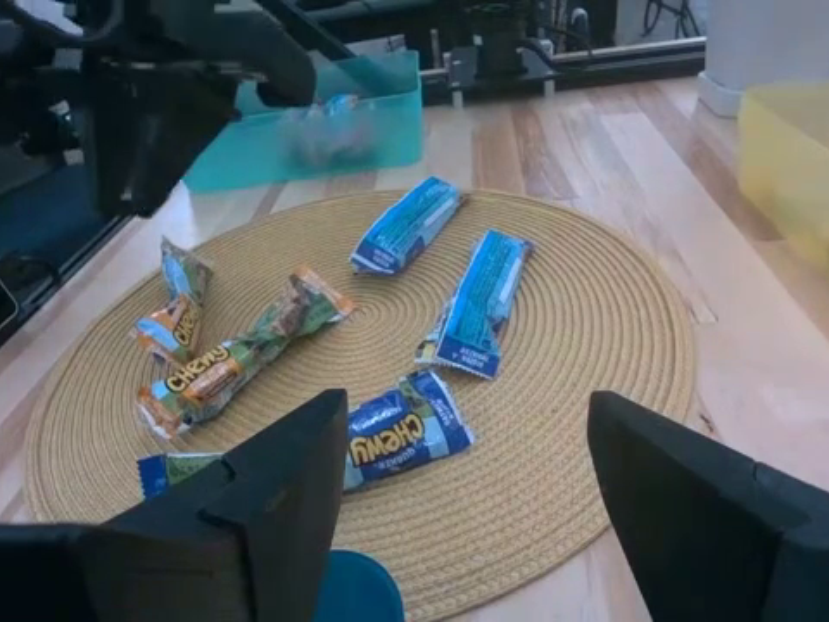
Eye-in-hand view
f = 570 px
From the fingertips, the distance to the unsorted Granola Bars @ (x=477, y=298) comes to 20.2 cm.
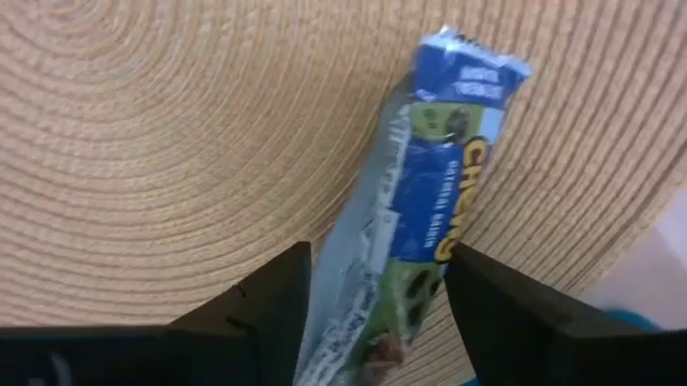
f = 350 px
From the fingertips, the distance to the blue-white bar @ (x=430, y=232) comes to 3.3 cm.
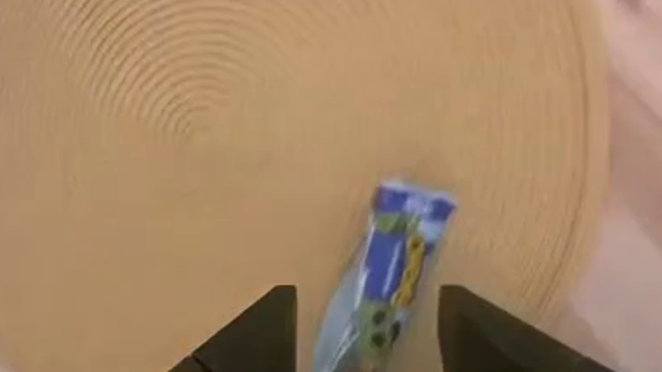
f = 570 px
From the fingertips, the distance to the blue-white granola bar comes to 13.4 cm.
